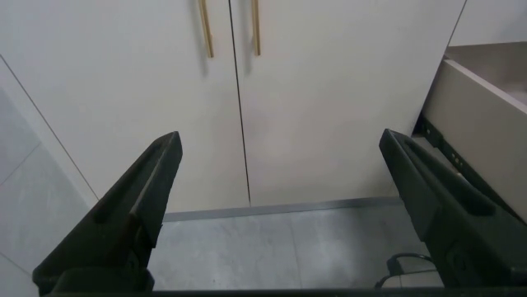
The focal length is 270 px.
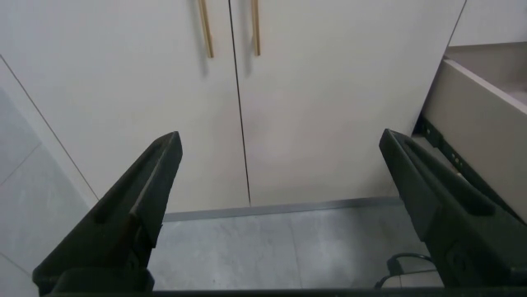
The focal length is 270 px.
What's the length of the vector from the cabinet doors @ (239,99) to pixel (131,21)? 22.9 cm
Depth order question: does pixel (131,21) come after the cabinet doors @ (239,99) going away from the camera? No
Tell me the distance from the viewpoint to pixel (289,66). 51.4 cm
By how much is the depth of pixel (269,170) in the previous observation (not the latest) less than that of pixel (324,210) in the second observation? 19.4 cm
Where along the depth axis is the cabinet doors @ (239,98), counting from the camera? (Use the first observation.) 55.1 cm
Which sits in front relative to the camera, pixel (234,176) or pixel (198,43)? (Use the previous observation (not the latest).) Pixel (198,43)
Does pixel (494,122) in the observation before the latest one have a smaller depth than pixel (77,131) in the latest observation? Yes
